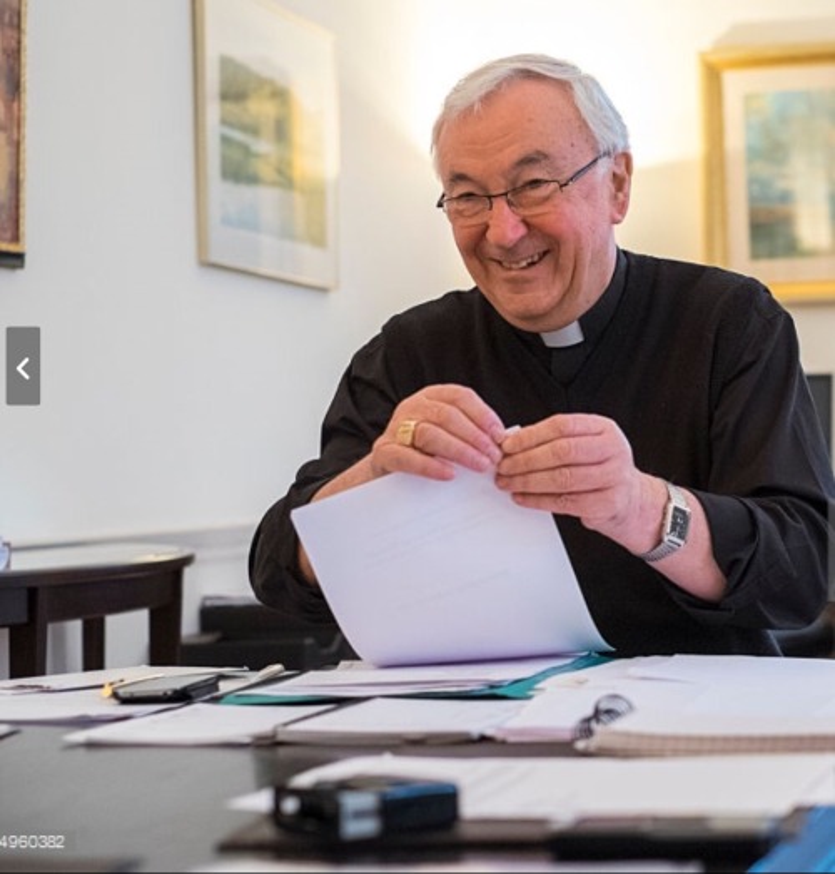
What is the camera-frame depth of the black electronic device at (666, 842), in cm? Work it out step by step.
Opposite edges: (547, 842), (778, 842)
Physical span across the line of sight ≈ 12.0 cm
Span in the image = 778 − 547 = 231 px
Focal length ≈ 1620 px
Distance = focal length × physical span ÷ span in the image = 1620 × 12.0 ÷ 231 = 84.2 cm
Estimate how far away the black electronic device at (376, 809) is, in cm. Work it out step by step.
Opposite edges: (271, 818), (458, 800)
Physical span across the line of sight ≈ 10.5 cm
Span in the image = √((458 − 271)² + (818 − 800)²) = 188 px
Distance = focal length × physical span ÷ span in the image = 1620 × 10.5 ÷ 188 = 90.5 cm
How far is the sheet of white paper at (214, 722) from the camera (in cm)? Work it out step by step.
Opposite edges: (65, 741), (331, 707)
Physical span across the line of sight ≈ 22.7 cm
Span in the image = √((331 − 65)² + (741 − 707)²) = 268 px
Distance = focal length × physical span ÷ span in the image = 1620 × 22.7 ÷ 268 = 137.2 cm
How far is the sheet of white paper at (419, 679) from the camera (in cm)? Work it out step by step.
Opposite edges: (262, 691), (575, 657)
Physical span across the line of sight ≈ 31.6 cm
Span in the image = √((575 − 262)² + (691 − 657)²) = 315 px
Distance = focal length × physical span ÷ span in the image = 1620 × 31.6 ÷ 315 = 162.5 cm
